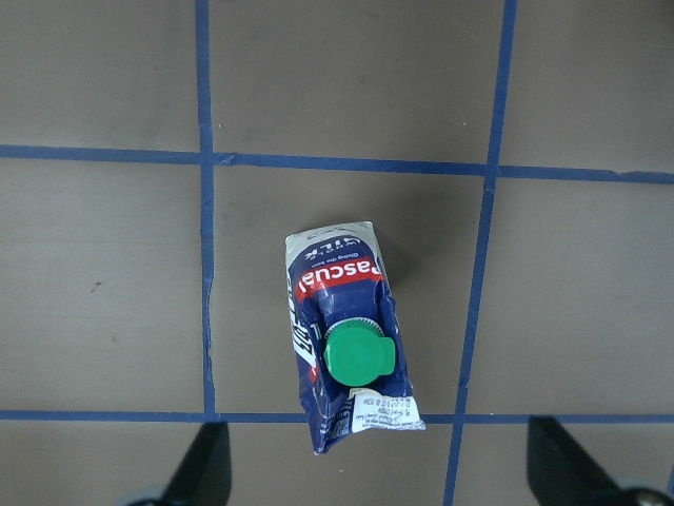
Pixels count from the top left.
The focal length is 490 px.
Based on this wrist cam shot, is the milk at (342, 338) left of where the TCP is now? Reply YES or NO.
YES
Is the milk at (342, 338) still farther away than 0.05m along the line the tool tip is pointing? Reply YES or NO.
YES
